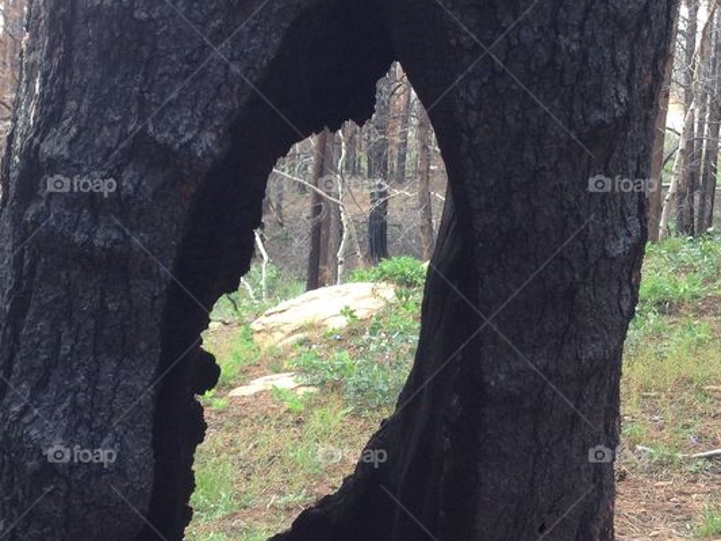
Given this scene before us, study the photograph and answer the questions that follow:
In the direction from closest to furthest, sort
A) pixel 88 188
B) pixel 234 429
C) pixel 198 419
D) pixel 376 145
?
pixel 88 188
pixel 198 419
pixel 234 429
pixel 376 145

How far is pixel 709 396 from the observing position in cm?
615

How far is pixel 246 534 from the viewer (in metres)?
4.90

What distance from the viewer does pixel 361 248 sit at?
26.4m

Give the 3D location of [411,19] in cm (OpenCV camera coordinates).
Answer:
(11, -55, 225)

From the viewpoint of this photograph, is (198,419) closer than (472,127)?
No

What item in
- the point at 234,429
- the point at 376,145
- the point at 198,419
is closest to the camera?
the point at 198,419

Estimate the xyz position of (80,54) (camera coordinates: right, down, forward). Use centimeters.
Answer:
(-60, -46, 218)

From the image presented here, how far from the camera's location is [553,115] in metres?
2.23

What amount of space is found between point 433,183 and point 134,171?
24.0 meters

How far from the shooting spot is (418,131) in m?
19.3

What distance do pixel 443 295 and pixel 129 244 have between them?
1.00m

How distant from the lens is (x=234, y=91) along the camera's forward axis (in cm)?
219

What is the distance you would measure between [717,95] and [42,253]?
27.7 metres

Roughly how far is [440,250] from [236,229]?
648 mm

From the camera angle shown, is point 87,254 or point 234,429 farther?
point 234,429

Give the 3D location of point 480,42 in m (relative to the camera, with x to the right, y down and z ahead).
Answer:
(0.26, -0.49, 2.20)

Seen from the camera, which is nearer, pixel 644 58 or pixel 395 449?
pixel 644 58

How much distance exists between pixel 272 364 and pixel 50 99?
5899 millimetres

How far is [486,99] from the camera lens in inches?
87.3

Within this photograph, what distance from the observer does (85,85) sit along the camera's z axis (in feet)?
7.11

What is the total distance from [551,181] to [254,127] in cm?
72

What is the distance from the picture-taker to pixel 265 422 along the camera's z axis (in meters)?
6.56
